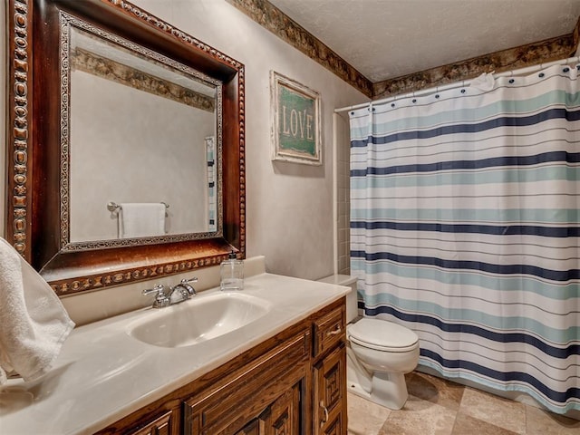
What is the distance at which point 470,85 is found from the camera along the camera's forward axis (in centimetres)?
185

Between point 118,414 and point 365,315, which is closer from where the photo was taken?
point 118,414

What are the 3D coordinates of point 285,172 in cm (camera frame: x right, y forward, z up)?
(-3, 188, 28)

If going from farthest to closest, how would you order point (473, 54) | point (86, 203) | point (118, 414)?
point (473, 54) → point (86, 203) → point (118, 414)

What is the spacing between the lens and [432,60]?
2.54m

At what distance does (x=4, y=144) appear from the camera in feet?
2.82

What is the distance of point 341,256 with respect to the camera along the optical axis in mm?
2441

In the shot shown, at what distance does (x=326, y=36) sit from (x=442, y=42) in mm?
888

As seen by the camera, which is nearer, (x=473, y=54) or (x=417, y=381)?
(x=417, y=381)

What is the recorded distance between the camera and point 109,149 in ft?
3.58

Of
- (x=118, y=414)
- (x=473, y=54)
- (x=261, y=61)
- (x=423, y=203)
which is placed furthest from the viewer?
(x=473, y=54)

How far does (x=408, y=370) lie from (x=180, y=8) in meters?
2.15

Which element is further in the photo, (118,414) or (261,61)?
(261,61)

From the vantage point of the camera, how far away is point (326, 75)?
227cm

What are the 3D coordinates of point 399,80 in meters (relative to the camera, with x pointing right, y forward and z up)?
(1.04, 2.86, 1.30)

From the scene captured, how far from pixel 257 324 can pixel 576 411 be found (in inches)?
78.2

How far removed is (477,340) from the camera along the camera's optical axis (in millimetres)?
1882

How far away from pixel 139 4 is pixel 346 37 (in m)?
1.47

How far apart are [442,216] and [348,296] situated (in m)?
0.84

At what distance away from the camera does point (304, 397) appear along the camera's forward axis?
1082mm

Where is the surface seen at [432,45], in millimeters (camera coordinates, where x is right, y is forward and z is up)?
(1089, 2301, 1310)

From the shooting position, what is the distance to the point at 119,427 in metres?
0.57

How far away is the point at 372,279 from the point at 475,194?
89cm
